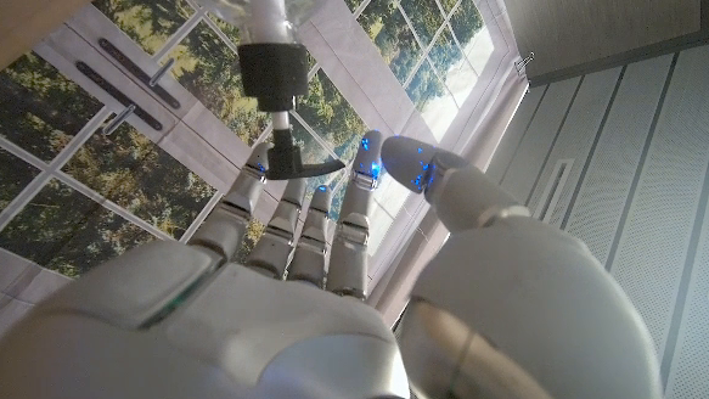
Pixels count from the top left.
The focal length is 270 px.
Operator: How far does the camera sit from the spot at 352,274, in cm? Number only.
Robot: 11.7
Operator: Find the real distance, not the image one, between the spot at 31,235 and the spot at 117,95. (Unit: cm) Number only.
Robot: 22.5
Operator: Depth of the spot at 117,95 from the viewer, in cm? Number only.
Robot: 42.6
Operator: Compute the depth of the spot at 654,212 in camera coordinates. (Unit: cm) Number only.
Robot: 112.1
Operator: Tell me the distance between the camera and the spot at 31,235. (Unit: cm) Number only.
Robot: 38.0
